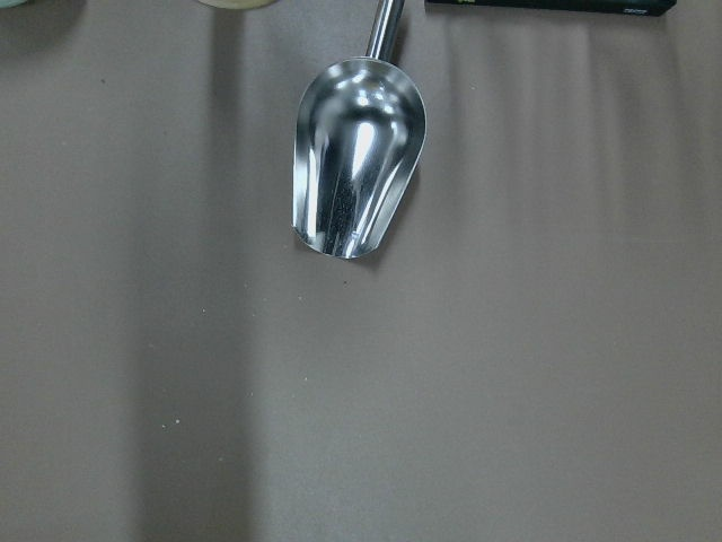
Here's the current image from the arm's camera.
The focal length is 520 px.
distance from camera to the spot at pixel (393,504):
16 inches
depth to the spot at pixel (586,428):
17 inches
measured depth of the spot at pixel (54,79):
16 inches
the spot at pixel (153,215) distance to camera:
16 inches
